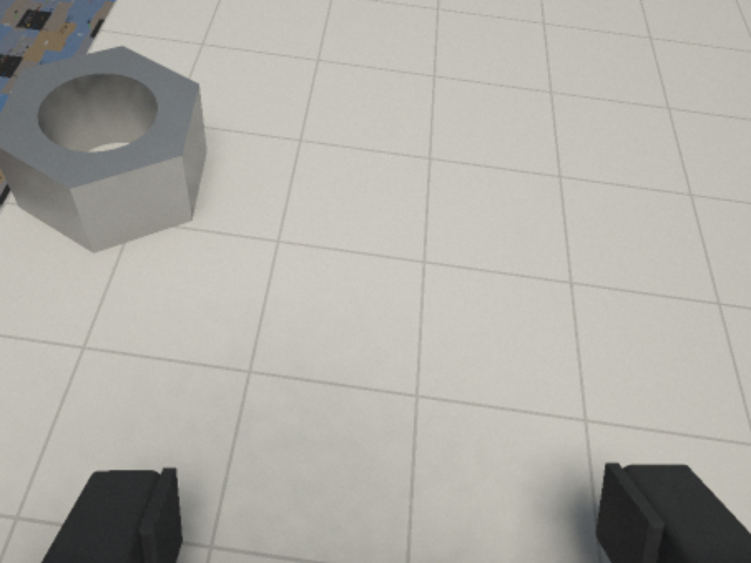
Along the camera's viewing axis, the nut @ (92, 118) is 6.0 inches out.
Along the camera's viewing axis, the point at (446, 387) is 5.1 inches out.
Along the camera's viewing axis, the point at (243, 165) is 6.3 inches out.
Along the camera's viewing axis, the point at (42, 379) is 4.9 inches out.
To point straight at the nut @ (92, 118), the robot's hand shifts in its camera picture up.
